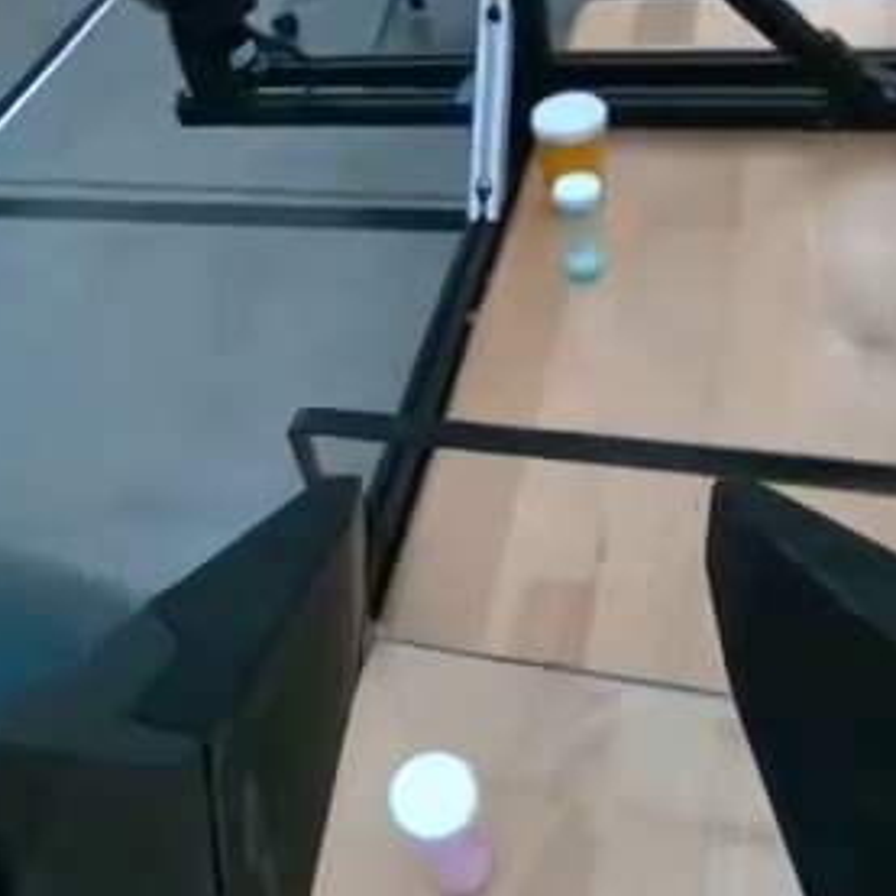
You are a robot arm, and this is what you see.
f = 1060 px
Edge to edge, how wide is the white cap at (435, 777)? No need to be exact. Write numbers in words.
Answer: three centimetres
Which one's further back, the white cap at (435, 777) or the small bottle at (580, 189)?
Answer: the small bottle
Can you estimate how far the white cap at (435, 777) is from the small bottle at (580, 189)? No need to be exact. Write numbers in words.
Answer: thirty-six centimetres
